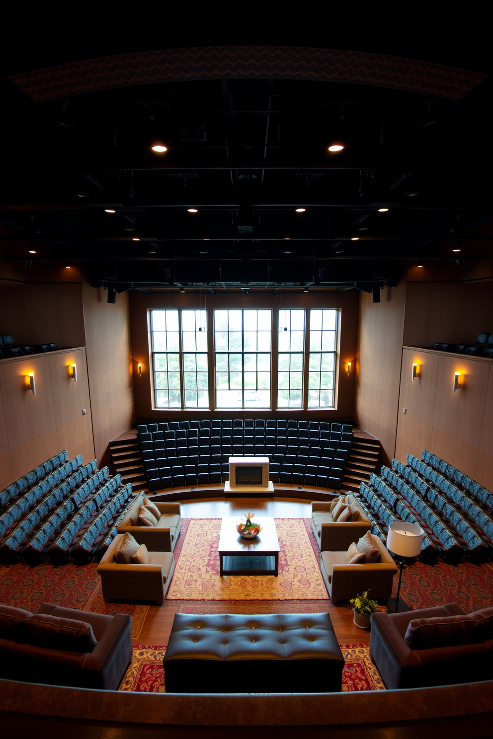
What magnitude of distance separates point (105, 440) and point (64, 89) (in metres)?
9.53

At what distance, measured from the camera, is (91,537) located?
5449mm

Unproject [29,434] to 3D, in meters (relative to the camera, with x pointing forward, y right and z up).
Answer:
(6.94, -4.47, -1.35)

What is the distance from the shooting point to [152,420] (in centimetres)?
1221

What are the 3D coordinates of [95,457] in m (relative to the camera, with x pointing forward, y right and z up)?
(9.55, -4.27, -2.49)

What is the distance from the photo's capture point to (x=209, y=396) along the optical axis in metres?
12.1

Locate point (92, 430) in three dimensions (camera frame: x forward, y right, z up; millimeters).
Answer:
(9359, -4273, -1691)

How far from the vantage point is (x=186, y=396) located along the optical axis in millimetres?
12227

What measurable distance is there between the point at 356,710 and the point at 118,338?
11.0m

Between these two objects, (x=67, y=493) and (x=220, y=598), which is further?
(x=67, y=493)

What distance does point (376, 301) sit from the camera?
29.8 ft

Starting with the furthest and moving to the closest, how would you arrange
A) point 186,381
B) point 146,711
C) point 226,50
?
point 186,381, point 226,50, point 146,711

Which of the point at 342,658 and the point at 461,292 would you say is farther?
the point at 461,292

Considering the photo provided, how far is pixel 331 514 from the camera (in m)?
6.48

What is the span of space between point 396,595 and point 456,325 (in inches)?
270

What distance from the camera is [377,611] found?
4391 mm

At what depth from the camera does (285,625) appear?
3.54 meters

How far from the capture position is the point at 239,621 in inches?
142

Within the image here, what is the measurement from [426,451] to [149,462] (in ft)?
23.5

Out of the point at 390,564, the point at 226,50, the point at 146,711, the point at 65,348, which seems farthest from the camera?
the point at 65,348

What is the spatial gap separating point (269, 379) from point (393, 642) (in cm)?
942

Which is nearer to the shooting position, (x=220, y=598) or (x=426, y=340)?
(x=220, y=598)

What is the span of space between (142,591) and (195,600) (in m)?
0.77
